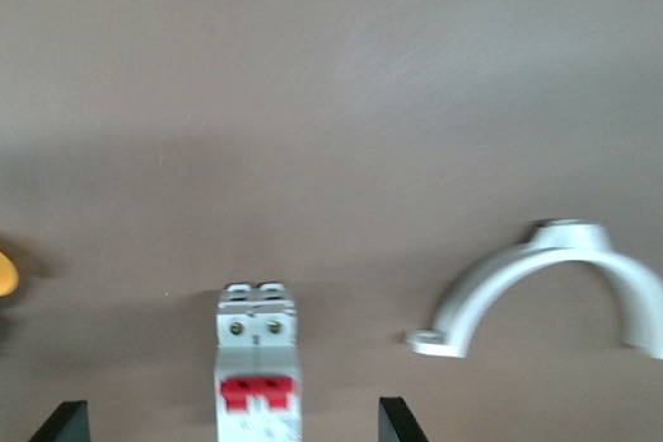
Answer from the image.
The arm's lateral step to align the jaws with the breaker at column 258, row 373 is 8 mm right.
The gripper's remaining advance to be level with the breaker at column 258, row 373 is 43 mm.
